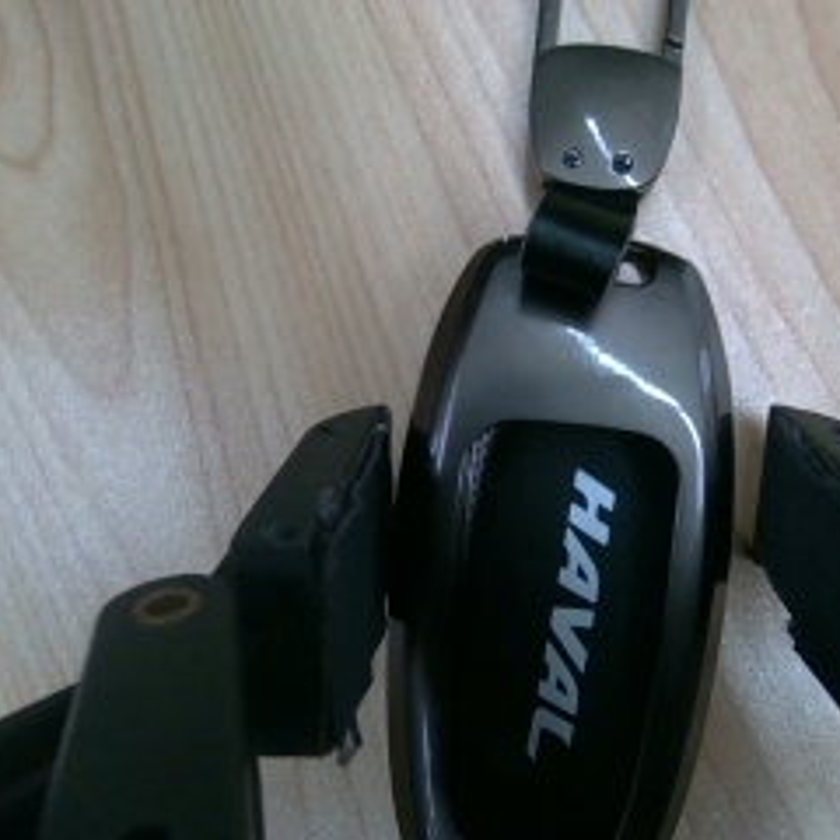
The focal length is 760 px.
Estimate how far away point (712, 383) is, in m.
0.081
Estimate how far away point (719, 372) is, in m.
0.082
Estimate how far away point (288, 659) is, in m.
0.068
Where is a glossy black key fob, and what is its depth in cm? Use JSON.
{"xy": [561, 505], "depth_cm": 8.0}
